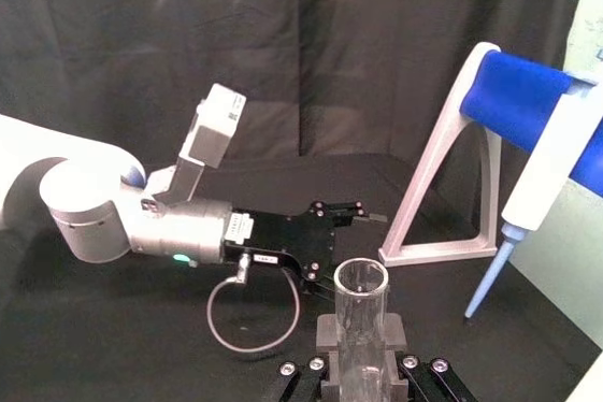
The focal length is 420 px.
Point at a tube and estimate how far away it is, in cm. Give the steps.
Position in the image: (360, 277)
Opposite edges: (338, 335), (384, 335)
Size in the image = 384 − 338 = 46 px
Actual size ≈ 1.5 cm
Depth = focal length × actual size ÷ size in the image = 420 × 1.5 ÷ 46 = 13.7 cm
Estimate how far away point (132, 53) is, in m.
0.663
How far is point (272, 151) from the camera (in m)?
0.810
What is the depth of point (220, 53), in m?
0.693
